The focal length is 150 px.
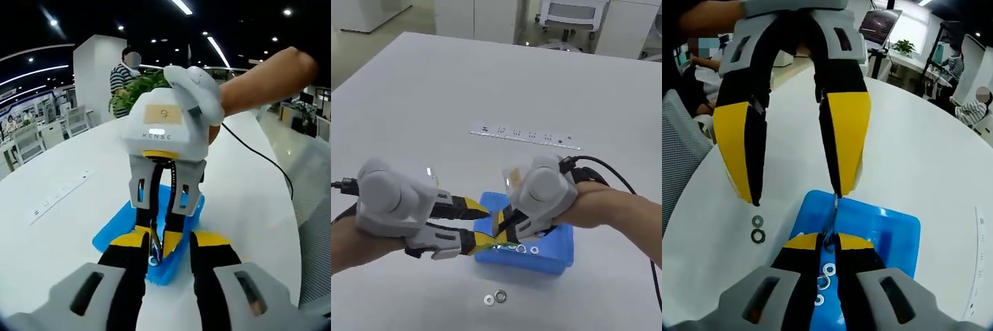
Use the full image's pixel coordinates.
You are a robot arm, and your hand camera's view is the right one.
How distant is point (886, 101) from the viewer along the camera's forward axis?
371mm

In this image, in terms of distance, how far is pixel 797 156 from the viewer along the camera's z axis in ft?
0.733

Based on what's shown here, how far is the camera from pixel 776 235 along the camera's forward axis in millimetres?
152

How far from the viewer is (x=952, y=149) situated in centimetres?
29.2

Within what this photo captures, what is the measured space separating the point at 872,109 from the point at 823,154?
0.197 meters

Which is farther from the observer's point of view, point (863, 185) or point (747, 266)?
point (863, 185)

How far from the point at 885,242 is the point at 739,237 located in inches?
7.25

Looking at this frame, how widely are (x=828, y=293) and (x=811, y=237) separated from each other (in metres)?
0.092

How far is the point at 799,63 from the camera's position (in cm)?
272.6

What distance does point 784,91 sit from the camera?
13.75 inches

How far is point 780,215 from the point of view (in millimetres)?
168

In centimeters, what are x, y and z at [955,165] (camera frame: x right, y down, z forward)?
(31.3, -0.1, 25.5)

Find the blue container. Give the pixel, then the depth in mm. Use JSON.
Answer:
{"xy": [891, 228], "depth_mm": 149}

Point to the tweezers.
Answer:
(834, 217)

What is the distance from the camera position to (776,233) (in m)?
0.153

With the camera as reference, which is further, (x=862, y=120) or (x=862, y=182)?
(x=862, y=182)

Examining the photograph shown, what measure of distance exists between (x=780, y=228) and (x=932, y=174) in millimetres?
277

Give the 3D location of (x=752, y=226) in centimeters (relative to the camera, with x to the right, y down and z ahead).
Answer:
(-9.5, 7.6, 15.3)

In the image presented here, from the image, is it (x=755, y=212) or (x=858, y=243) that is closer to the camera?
(x=858, y=243)
